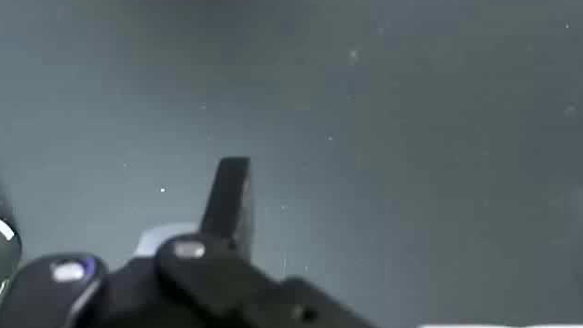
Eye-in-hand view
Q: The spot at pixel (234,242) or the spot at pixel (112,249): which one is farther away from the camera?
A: spot at pixel (112,249)
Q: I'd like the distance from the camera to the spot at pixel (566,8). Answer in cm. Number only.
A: 60.3
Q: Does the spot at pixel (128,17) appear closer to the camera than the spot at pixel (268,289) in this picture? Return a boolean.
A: false
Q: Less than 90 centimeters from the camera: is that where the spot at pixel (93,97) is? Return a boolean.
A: true
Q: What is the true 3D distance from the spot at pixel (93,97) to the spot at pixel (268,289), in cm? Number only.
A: 47.7
